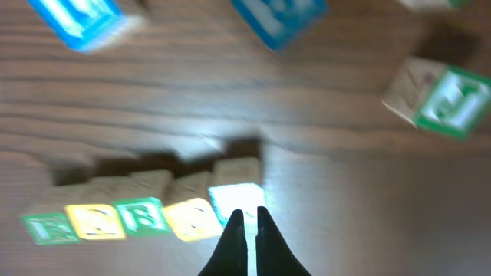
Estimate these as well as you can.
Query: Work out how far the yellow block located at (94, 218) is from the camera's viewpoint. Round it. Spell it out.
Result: six inches
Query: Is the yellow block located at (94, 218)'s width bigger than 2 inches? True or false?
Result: false
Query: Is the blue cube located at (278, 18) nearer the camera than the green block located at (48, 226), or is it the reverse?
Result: the blue cube
